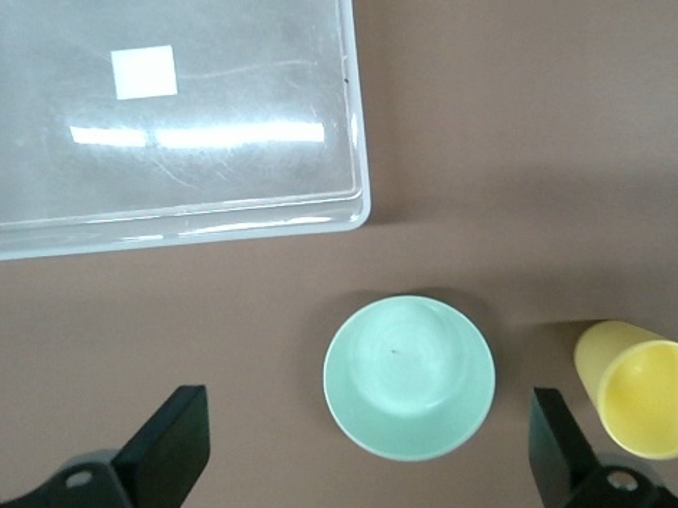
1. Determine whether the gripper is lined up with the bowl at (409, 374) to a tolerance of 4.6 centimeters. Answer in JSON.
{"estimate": false}
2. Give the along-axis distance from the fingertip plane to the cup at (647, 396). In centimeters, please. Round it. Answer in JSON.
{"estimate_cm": 23}
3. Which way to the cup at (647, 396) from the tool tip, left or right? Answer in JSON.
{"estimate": "right"}
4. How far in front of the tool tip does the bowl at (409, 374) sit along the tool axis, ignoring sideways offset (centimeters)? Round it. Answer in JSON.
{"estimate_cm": 26}
